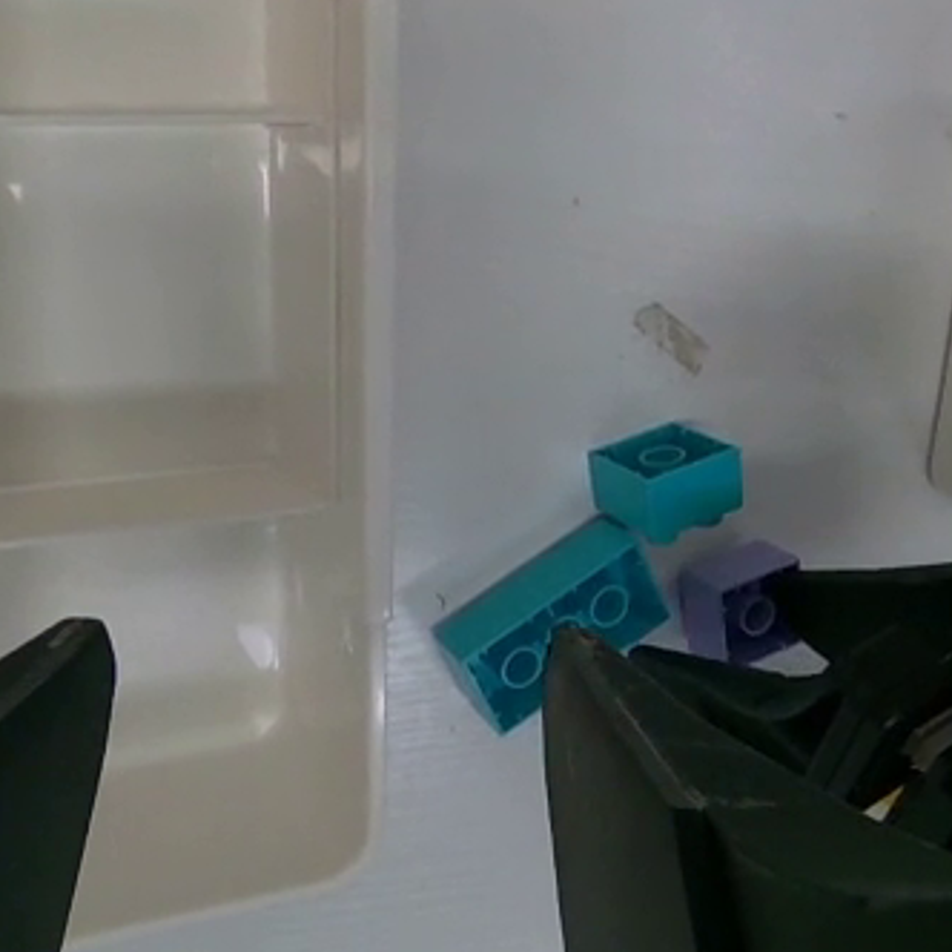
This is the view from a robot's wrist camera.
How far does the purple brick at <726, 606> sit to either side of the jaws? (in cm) For the purple brick at <726, 606>: 12.0 cm right.
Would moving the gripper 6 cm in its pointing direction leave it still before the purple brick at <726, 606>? Yes
